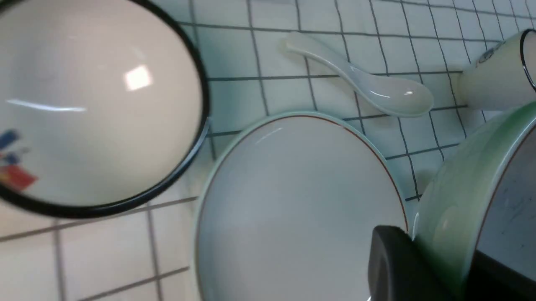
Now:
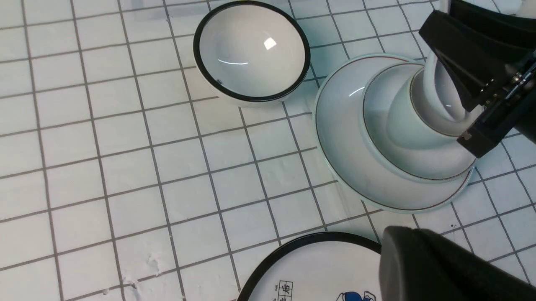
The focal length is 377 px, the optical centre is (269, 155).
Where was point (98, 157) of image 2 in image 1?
out of view
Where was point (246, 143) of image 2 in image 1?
[57, 264]
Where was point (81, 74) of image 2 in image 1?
out of view
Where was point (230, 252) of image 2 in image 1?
out of view
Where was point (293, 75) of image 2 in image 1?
[171, 154]
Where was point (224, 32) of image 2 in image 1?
[32, 35]
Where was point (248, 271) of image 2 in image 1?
out of view
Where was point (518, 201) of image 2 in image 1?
out of view
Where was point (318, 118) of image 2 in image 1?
[204, 224]
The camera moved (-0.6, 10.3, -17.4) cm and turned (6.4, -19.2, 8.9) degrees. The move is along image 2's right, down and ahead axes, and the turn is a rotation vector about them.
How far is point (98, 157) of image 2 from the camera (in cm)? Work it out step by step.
In image 1: out of view, so can't triangulate
Estimated depth ≈ 35.7 cm
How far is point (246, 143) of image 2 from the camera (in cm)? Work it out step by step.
In image 1: (57, 264)
Lens distortion: small
With the camera's turn undone = (57, 264) rotated by (-6.4, 19.2, -8.9) degrees = (216, 317)
Disparity in y = 317 - 143 = 174 px
Pixels from centre = 317 - 155 = 162 px
Depth = (focal length · move down - pixels from centre · move ahead) / disparity = (377 · 10.3 - 162 · (-17.4)) / 174 = (3883.1 - (-2818.8)) / 174 = 6701.9 / 174 = 38.5 cm
